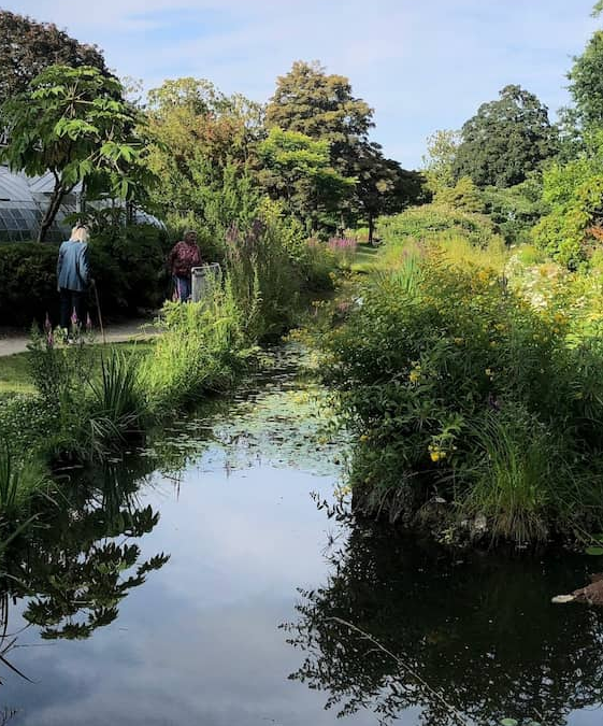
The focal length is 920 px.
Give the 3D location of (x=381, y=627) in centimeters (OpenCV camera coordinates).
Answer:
(37, 121, 445)

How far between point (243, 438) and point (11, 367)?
3.66 m

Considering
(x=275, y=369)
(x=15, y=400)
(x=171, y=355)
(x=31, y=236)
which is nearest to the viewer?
(x=15, y=400)

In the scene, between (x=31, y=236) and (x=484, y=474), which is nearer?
(x=484, y=474)

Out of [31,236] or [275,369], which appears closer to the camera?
[275,369]

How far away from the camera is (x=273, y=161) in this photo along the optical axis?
131ft

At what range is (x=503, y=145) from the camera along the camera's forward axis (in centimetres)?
4596

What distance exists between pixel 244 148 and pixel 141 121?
456 inches

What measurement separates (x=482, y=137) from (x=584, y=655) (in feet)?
153

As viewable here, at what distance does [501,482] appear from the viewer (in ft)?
17.6

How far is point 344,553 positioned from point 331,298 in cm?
1195

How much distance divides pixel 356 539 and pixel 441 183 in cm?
4497

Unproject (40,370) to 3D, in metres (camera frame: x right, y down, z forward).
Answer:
(-2.06, 0.05, 7.28)

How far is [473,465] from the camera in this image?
18.1 feet

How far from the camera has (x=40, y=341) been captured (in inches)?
291

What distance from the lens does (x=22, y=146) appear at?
1421cm

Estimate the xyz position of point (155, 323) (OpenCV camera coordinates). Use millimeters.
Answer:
(-1804, -498, 11342)

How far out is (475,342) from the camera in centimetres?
577

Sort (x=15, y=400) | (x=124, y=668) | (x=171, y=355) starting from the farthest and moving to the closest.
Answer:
(x=171, y=355), (x=15, y=400), (x=124, y=668)

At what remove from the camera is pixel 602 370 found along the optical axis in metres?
6.18

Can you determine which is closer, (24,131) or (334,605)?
(334,605)

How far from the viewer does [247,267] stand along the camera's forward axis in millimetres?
14091

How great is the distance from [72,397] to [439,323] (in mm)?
3263
